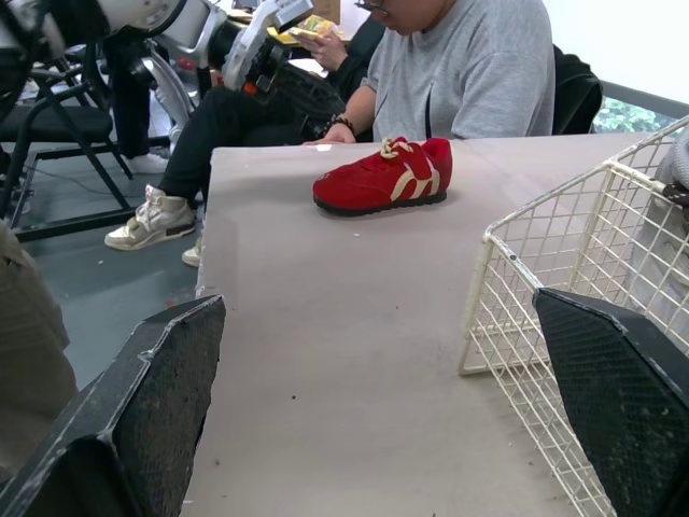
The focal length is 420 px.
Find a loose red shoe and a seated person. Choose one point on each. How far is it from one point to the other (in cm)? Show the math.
Loose red shoe: pixel (382, 176), depth ≈ 43.3 cm
Seated person: pixel (463, 65), depth ≈ 80.0 cm
Offset in the image plane ≈ 34.2 cm
Depth offset = 80.0 − 43.3 = 36.7 cm
Total distance = √(offset in the image plane² + depth offset²) = √(34.2² + 36.7²) = 50.2 cm
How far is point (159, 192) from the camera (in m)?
1.393
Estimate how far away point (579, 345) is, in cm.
8.1
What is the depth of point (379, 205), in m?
0.438
